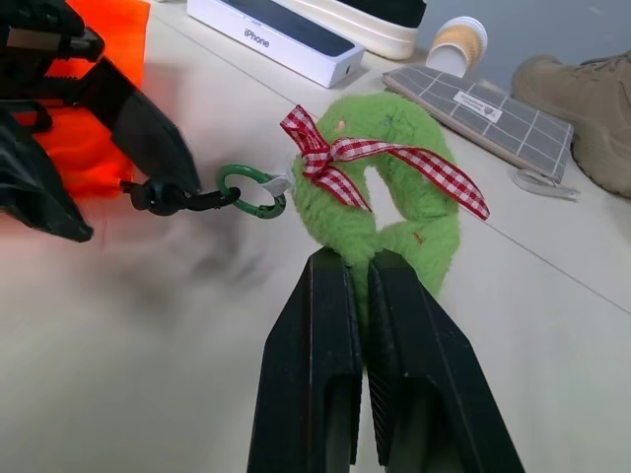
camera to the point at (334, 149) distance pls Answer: 9.7 centimetres
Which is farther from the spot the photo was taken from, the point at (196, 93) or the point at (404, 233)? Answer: the point at (196, 93)
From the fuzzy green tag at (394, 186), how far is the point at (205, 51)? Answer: 32.1 centimetres
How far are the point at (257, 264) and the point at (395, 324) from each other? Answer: 13.8 centimetres
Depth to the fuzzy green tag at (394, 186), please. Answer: 11.1 centimetres
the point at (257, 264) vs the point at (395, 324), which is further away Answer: the point at (257, 264)
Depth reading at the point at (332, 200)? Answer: 9.4 centimetres
